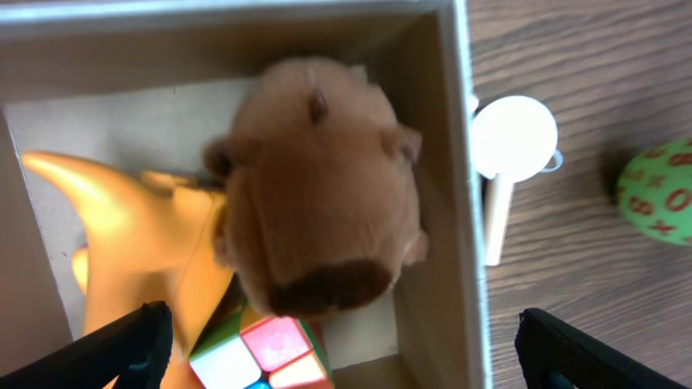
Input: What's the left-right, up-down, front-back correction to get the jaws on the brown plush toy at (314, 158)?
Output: left: 0.009 m, then up: 0.036 m, then forward: 0.028 m
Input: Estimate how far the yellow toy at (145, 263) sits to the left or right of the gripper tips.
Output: left: 0.076 m
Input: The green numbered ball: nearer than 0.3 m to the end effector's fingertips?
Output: yes
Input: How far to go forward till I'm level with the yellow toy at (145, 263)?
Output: around 0.037 m
